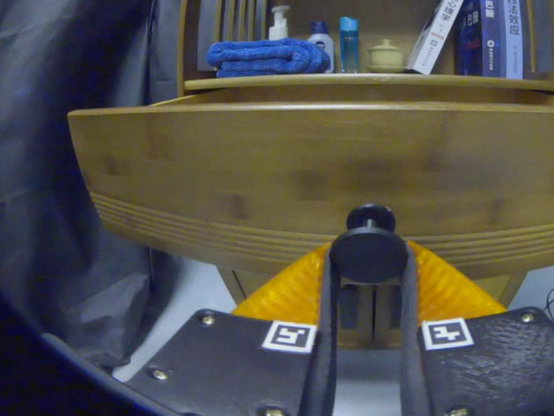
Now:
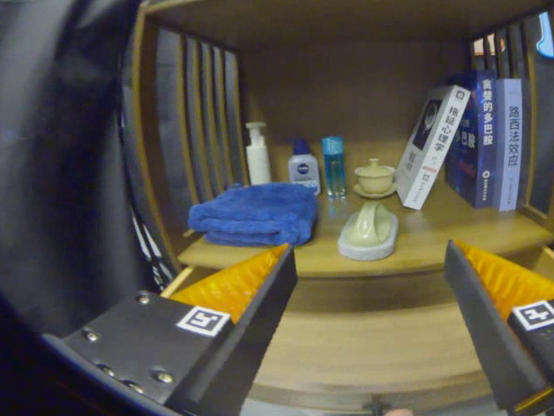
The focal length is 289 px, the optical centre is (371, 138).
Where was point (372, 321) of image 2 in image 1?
hidden
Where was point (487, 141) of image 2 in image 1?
[489, 14]
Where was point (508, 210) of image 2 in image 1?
[515, 78]
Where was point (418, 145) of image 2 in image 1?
[427, 27]
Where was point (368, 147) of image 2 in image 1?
[383, 36]
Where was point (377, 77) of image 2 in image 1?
out of view
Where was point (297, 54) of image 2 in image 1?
out of view
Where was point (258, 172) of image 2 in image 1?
hidden
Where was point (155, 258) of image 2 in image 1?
hidden
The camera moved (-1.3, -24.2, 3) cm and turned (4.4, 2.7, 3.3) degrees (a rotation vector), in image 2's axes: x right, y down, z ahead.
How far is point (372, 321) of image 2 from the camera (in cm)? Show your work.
Same point in image 1: hidden, so can't triangulate
Depth by eye ≈ 33.9 cm
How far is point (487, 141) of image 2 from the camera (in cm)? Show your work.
Same point in image 1: (489, 14)
Lens distortion: too large to triangulate
Depth by eye ≈ 45.5 cm
